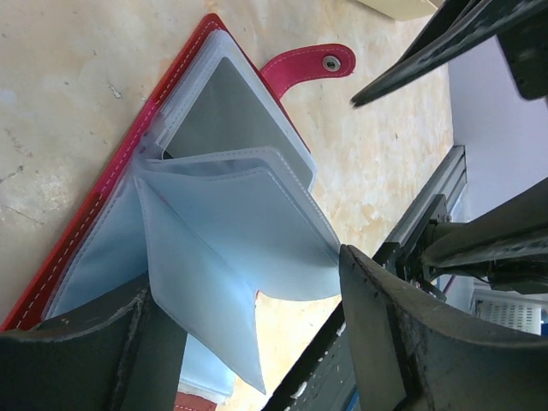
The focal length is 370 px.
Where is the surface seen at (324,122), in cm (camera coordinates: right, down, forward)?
(3.5, -5.9, 26.1)

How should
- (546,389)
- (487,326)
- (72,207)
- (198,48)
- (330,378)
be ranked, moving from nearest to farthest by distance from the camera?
1. (546,389)
2. (487,326)
3. (72,207)
4. (198,48)
5. (330,378)

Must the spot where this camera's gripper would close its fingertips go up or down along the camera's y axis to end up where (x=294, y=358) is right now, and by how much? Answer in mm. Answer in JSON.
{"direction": "down", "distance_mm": 77}

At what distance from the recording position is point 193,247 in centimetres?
14.0

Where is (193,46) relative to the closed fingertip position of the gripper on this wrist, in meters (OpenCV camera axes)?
(-0.032, -0.089, 0.011)

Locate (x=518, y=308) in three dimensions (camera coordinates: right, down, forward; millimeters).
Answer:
(476, 201, 724)

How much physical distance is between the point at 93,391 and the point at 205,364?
0.350 ft

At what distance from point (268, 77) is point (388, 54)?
0.215 metres

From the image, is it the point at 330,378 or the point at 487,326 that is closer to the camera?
the point at 487,326

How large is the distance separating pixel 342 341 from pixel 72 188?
22.9 centimetres

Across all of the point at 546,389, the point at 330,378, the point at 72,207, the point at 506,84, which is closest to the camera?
the point at 546,389

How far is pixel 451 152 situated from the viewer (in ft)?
2.087

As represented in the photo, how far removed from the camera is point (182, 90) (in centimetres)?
14.5

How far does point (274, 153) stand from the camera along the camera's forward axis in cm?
10.7

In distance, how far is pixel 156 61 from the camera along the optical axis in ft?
0.482

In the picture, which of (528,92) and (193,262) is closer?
(193,262)

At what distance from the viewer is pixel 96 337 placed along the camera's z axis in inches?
2.45

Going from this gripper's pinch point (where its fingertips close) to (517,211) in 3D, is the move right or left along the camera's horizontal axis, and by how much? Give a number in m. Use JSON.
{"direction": "right", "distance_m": 0.105}

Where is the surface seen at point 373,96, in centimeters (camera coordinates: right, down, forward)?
(3.8, -4.1, 14.1)

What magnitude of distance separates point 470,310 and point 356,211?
1.819ft

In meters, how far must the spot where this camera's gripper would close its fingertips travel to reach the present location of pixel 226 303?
0.027

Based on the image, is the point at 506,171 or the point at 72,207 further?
the point at 506,171

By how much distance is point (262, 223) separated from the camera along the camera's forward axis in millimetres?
129

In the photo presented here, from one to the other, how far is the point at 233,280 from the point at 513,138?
2.170 feet

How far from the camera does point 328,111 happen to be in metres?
0.266

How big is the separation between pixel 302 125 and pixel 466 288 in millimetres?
589

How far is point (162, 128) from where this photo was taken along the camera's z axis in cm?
13.6
